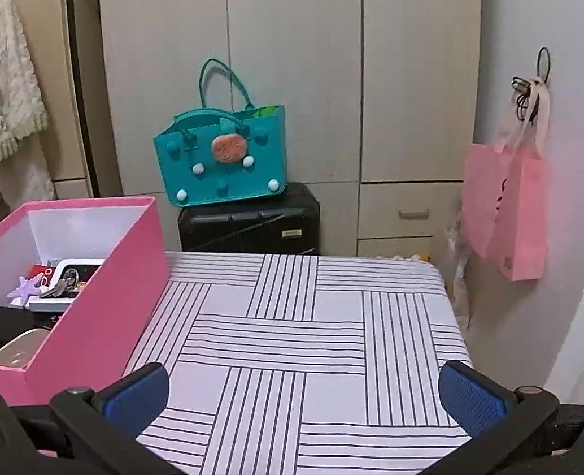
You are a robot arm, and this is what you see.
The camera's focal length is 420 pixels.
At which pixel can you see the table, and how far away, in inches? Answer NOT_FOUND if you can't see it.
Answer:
column 308, row 331, 17.2 inches
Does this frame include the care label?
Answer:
No.
